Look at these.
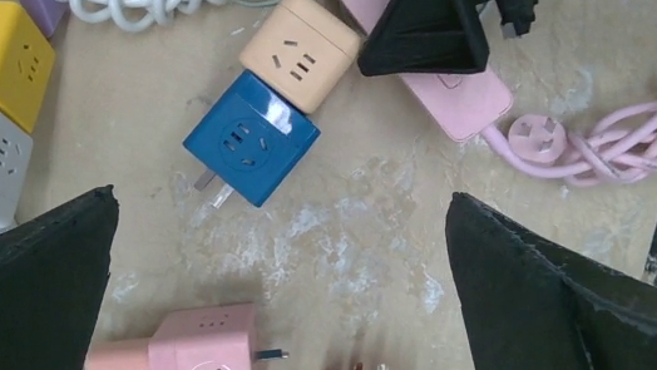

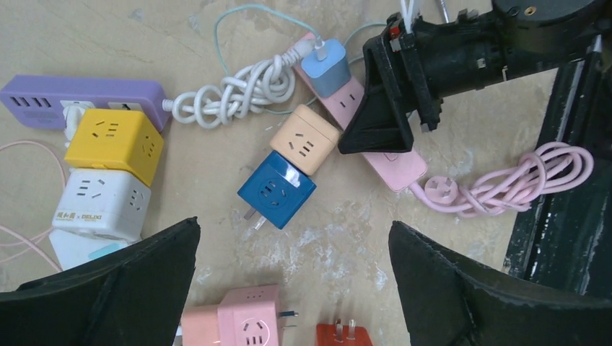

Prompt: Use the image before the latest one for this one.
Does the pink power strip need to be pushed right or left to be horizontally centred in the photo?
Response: Left.

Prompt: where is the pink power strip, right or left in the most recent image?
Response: Right.

